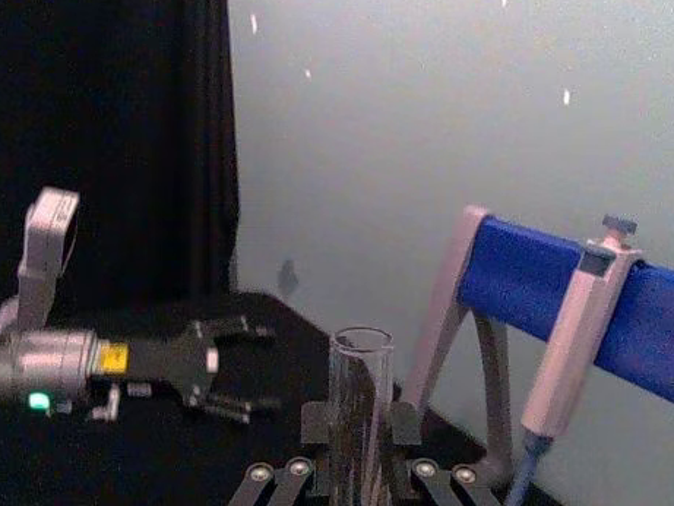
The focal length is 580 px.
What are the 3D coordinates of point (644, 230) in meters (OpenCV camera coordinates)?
(0.237, -0.018, 0.445)

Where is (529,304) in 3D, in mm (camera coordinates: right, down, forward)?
(133, 36, 399)

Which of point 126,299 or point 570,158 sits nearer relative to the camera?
point 570,158

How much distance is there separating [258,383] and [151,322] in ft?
0.809

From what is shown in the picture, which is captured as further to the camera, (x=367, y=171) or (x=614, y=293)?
(x=367, y=171)

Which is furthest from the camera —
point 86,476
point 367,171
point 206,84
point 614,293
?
point 206,84

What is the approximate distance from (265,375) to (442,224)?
0.297 metres

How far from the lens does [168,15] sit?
98.1cm

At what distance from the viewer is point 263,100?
3.103ft

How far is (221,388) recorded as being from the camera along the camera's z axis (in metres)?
0.702

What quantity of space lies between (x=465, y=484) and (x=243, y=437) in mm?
508

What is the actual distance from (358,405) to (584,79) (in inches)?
16.62

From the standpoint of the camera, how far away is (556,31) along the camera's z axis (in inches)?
19.04

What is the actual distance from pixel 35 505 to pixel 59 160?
616mm

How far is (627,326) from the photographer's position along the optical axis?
0.338 metres

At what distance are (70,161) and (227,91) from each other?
0.295m

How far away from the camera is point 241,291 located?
1.119 m

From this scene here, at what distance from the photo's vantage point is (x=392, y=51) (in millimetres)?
665

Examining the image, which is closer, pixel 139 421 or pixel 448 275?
pixel 448 275

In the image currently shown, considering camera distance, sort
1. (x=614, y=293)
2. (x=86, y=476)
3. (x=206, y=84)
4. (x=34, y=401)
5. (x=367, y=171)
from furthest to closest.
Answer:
(x=206, y=84)
(x=367, y=171)
(x=86, y=476)
(x=34, y=401)
(x=614, y=293)

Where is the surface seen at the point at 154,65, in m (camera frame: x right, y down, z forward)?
(-0.319, -0.328, 0.989)

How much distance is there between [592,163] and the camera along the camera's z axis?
0.473 m

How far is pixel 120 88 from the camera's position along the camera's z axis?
96.8 cm
